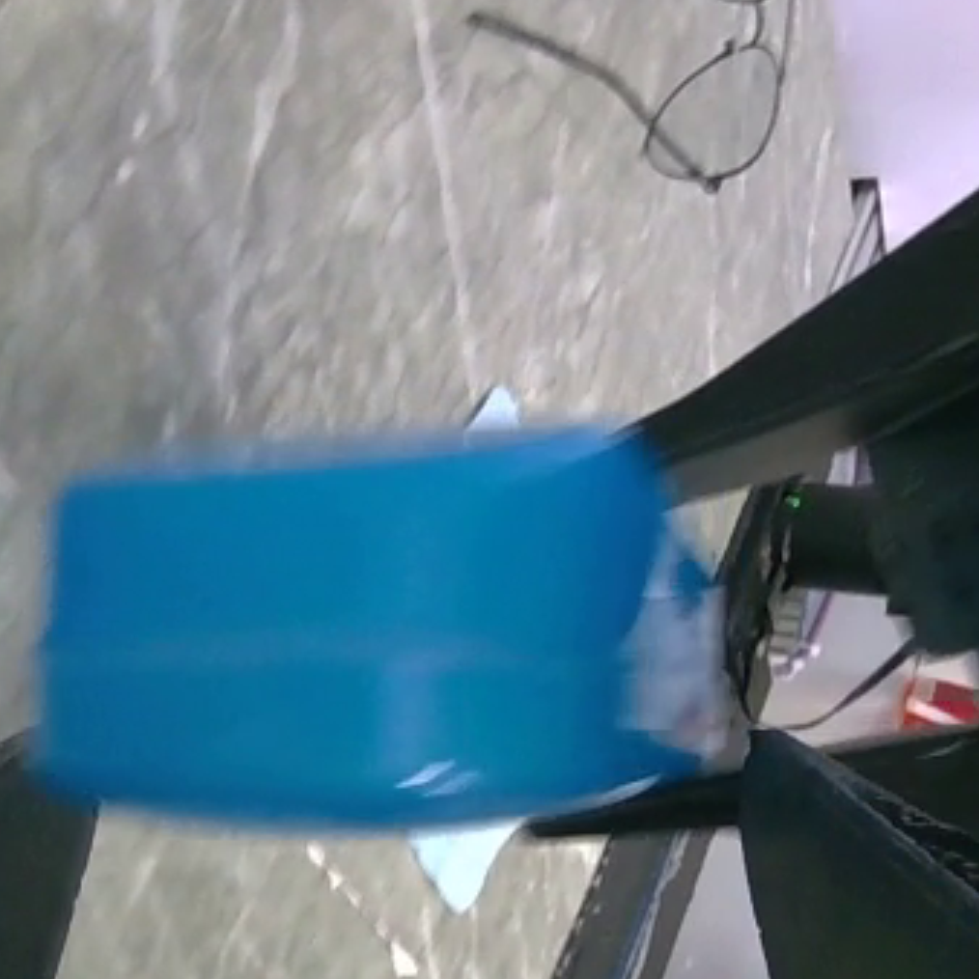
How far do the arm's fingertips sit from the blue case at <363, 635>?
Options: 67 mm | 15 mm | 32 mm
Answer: 67 mm
